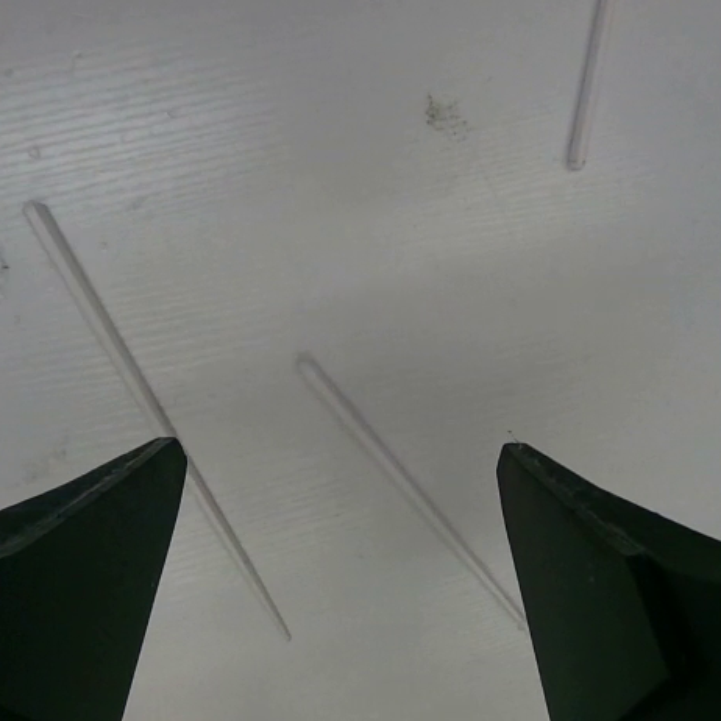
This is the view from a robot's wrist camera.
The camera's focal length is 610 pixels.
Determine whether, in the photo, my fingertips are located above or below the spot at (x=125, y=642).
Above
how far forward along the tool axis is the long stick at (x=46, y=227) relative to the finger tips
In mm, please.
117 mm
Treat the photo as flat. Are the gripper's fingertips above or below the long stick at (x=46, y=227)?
Below
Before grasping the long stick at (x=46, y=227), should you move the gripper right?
No
